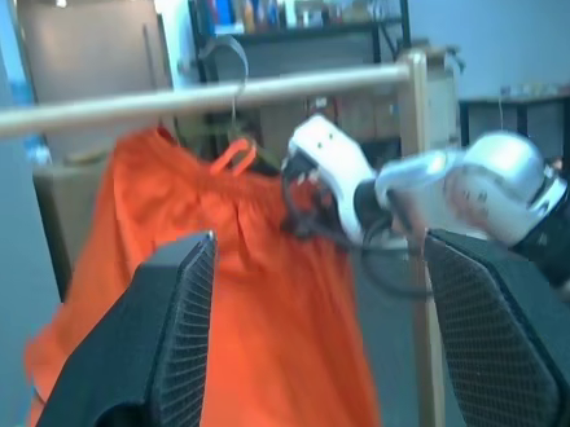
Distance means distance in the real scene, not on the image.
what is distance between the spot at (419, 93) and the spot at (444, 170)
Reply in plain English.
The direct distance between the spot at (419, 93) and the spot at (444, 170) works out to 0.275 m.
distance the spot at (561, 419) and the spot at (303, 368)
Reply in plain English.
The spot at (561, 419) and the spot at (303, 368) are 0.417 m apart.
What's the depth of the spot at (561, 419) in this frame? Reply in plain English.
In camera coordinates, the spot at (561, 419) has a depth of 0.063 m.
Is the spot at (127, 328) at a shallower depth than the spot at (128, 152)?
yes
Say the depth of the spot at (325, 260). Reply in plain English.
Measured from the camera, the spot at (325, 260) is 0.474 m away.
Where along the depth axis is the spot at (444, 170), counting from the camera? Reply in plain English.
From the viewpoint of this photo, the spot at (444, 170) is 0.364 m away.
